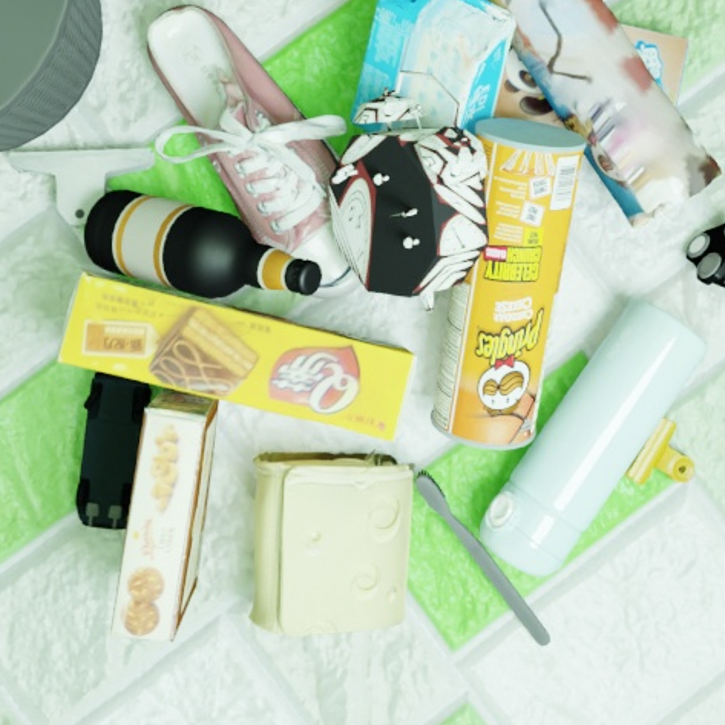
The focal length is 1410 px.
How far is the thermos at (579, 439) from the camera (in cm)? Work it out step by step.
Edges: (674, 316), (504, 563)
Actual span across the view ≈ 21.3 cm
Apparent span = √((674 − 504)² + (563 − 316)²) = 300 px
Distance = focal length × actual span ÷ apparent span = 1410 × 21.3 ÷ 300 = 100.1 cm
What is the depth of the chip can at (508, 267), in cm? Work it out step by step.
Edges: (533, 121), (477, 446)
Actual span across the view ≈ 22.6 cm
Apparent span = √((533 − 477)² + (446 − 121)²) = 330 px
Distance = focal length × actual span ÷ apparent span = 1410 × 22.6 ÷ 330 = 96.6 cm
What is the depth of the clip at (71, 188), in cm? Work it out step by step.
Edges: (7, 161), (155, 156)
Actual span across the view ≈ 10.7 cm
Apparent span = √((155 − 7)² + (161 − 156)²) = 148 px
Distance = focal length × actual span ÷ apparent span = 1410 × 10.7 ÷ 148 = 101.9 cm
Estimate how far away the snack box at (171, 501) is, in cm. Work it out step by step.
Edges: (181, 393), (149, 640)
Actual span across the view ≈ 16.6 cm
Apparent span = √((181 − 149)² + (640 − 393)²) = 249 px
Distance = focal length × actual span ÷ apparent span = 1410 × 16.6 ÷ 249 = 94.0 cm
